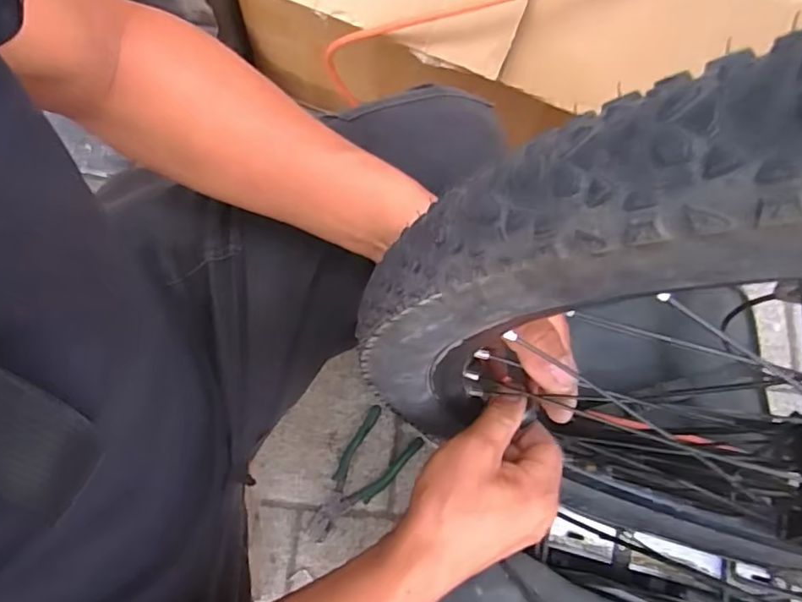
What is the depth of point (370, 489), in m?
0.836
